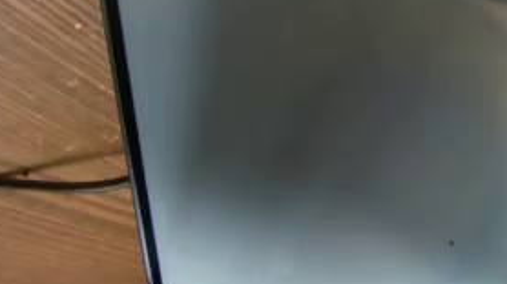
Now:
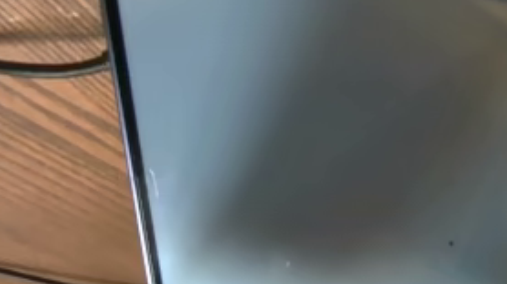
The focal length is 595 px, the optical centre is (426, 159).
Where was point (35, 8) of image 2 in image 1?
[85, 138]
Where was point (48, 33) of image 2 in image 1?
[96, 153]
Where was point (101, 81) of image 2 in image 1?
hidden
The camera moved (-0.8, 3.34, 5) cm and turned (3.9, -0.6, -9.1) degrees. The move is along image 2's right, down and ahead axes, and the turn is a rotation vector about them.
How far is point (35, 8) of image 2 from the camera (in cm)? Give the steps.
Match in image 1: (85, 138)
Lens distortion: too large to triangulate
Estimated depth: about 17.9 cm
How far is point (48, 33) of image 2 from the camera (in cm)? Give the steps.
Match in image 1: (96, 153)
Lens distortion: too large to triangulate
Estimated depth: about 18.7 cm
